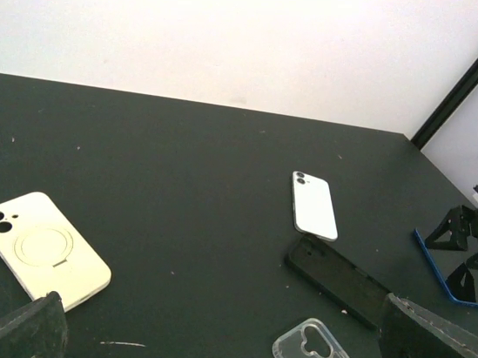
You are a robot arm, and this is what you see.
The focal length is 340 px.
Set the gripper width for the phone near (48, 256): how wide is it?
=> Approximately 7.5 cm.
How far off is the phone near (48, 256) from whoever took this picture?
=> Somewhere near 35.4 cm.
